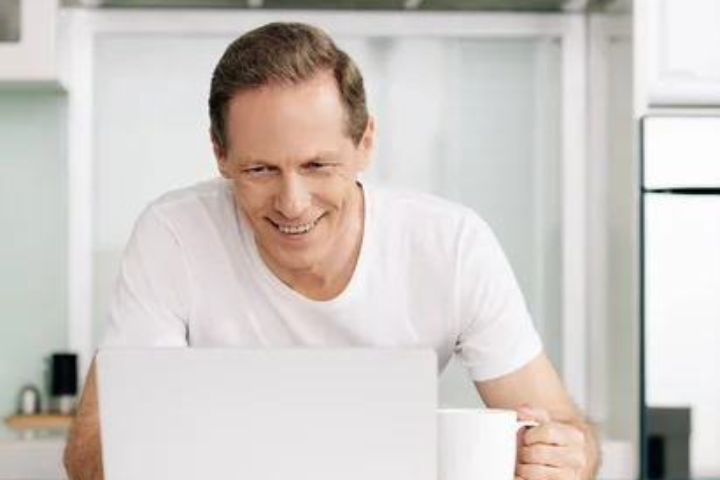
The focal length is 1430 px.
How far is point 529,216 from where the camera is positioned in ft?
10.4

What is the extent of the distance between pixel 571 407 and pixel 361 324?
314 millimetres

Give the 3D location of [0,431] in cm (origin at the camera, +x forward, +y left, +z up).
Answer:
(279, 71, -38)

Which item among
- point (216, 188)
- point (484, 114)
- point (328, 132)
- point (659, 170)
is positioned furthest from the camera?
point (484, 114)

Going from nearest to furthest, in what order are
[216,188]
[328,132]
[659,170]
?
[328,132]
[216,188]
[659,170]

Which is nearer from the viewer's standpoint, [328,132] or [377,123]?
[328,132]

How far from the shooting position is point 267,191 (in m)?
1.79

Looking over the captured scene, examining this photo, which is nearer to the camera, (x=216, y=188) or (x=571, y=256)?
(x=216, y=188)

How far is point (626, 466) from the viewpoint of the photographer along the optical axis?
2.67 m

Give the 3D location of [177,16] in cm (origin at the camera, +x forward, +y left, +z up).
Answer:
(308, 39, 48)

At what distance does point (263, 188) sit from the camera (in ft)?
5.86

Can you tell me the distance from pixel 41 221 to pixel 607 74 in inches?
49.8

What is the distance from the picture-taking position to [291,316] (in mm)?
2007

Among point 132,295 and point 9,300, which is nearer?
point 132,295

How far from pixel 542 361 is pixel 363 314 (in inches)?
10.2

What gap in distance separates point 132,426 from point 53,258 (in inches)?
76.4

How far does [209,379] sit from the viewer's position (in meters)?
1.21

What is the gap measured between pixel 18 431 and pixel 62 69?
741mm

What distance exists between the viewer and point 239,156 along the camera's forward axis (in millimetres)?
1756

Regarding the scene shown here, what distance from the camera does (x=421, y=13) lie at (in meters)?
3.14

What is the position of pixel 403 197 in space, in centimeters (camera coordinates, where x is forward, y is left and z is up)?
(207, -6, 6)

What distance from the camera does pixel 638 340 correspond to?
2697 millimetres

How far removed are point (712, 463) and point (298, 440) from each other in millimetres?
1651
